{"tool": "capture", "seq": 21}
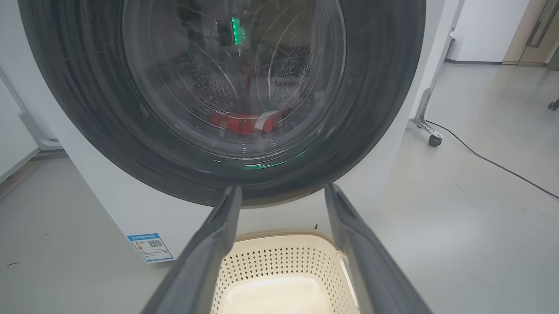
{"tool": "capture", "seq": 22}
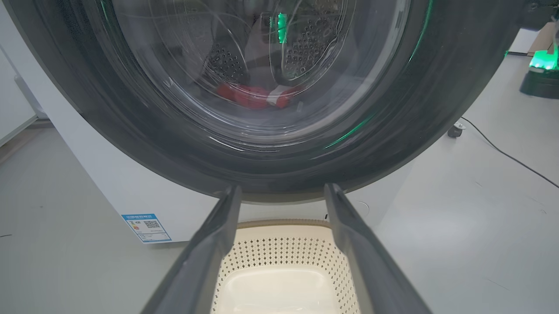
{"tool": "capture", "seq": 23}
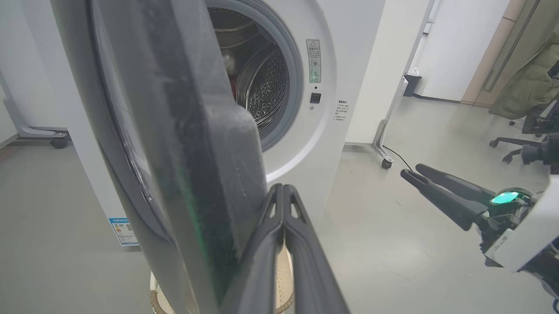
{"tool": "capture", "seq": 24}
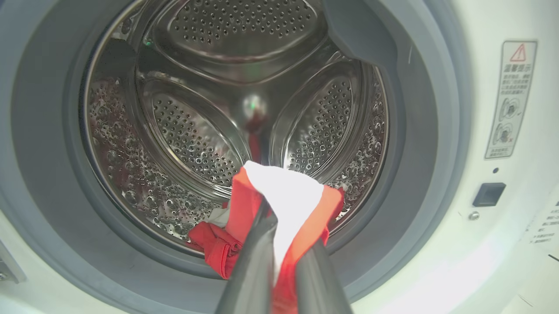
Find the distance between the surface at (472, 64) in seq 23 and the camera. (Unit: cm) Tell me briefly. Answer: Roughly 280.2 centimetres from the viewpoint.
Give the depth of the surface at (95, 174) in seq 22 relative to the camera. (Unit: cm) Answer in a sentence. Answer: It's about 33.9 centimetres away.
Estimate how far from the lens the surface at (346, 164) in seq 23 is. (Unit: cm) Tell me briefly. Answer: Somewhere near 122.3 centimetres.
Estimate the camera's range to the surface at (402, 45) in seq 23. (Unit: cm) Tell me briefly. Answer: Roughly 100.1 centimetres.
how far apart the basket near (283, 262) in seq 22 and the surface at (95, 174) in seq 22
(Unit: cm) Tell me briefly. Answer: Estimated: 36.0 centimetres.
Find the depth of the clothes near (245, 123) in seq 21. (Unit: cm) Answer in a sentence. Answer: The clothes near (245, 123) in seq 21 sits about 36.8 centimetres away.
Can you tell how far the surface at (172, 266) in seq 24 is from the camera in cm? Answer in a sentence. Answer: I'd estimate 19.2 centimetres.
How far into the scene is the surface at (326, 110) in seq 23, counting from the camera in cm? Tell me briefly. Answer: 43.9 centimetres from the camera.
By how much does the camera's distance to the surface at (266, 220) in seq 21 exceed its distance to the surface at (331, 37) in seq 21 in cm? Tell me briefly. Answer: Around 15.7 centimetres, I think.
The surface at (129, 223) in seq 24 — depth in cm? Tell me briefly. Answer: Close to 20.2 centimetres.
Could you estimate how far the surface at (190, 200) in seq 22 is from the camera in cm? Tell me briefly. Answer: Roughly 38.9 centimetres.
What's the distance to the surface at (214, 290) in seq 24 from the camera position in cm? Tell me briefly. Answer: Approximately 18.7 centimetres.
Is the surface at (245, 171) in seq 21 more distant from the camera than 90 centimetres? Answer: No
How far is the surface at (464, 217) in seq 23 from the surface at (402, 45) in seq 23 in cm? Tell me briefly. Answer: About 102.7 centimetres, straight-line.
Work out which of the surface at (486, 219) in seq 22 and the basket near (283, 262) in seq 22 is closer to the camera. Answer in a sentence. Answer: The basket near (283, 262) in seq 22 is closer to the camera.
